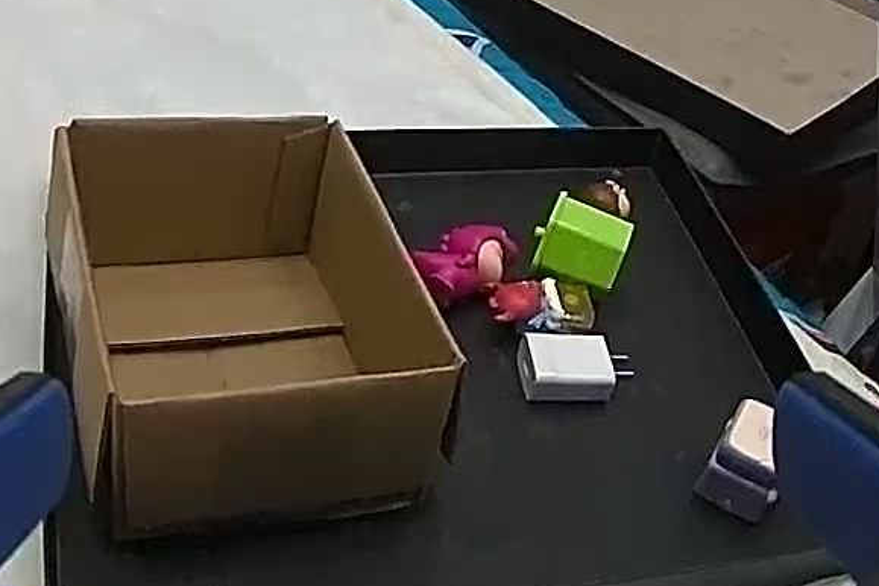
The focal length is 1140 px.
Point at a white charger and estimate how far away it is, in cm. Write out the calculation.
Pixel: (565, 365)
Edge pixels: (516, 367), (615, 369)
Apparent size = √((615 − 516)² + (369 − 367)²) = 99 px
Physical size ≈ 5.4 cm
Distance = focal length × physical size ÷ apparent size = 1140 × 5.4 ÷ 99 = 62.2 cm
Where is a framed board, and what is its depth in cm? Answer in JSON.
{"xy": [682, 12], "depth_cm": 108.7}
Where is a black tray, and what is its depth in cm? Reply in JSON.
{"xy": [557, 529], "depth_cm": 53.4}
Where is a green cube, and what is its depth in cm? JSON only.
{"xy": [583, 236], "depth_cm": 65.8}
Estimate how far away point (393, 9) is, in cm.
92.7
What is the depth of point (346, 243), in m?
0.598
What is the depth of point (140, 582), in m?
0.460
